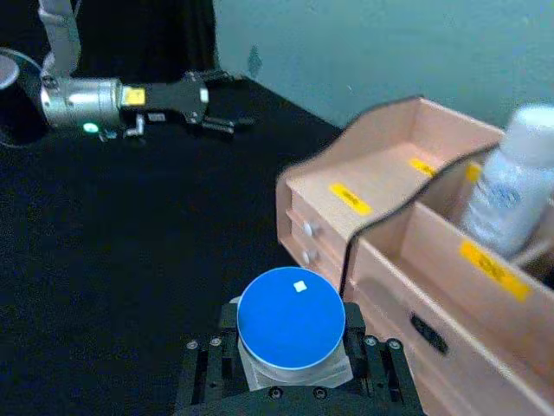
Query: I'd like the distance from the camera to pixel <44, 275>. Answer in a sentence.
Result: The camera is 36.2 cm from pixel <44, 275>.
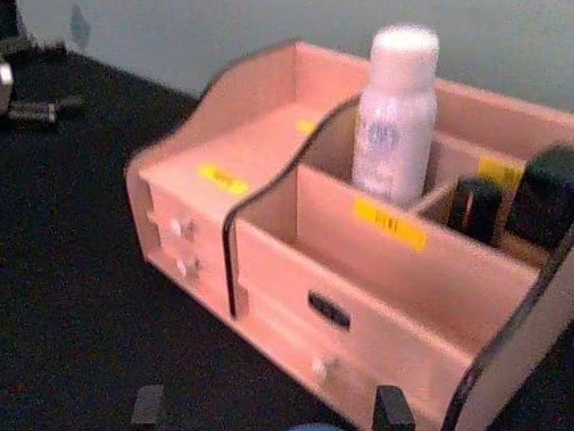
Query: I'd like the distance from the camera to pixel <485, 166>. Answer in a sentence.
Result: The camera is 31.7 cm from pixel <485, 166>.
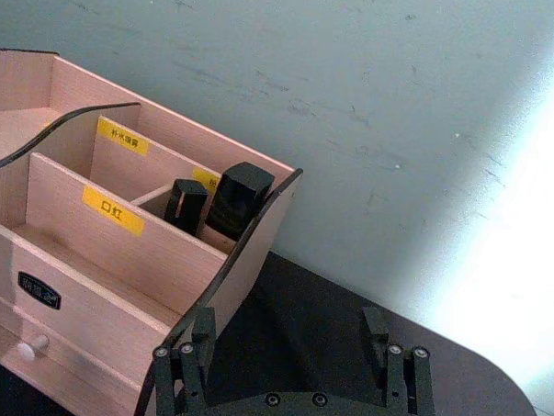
Query: I'd like the distance from the camera to pixel <198, 74>. Answer in a sentence.
Result: The camera is 40.0 cm from pixel <198, 74>.
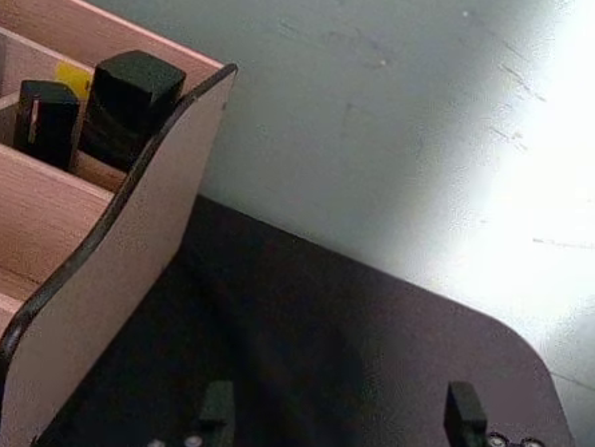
Query: I'd like the distance from the camera to pixel <524, 426>. Answer in a sentence.
Result: The camera is 35.5 cm from pixel <524, 426>.
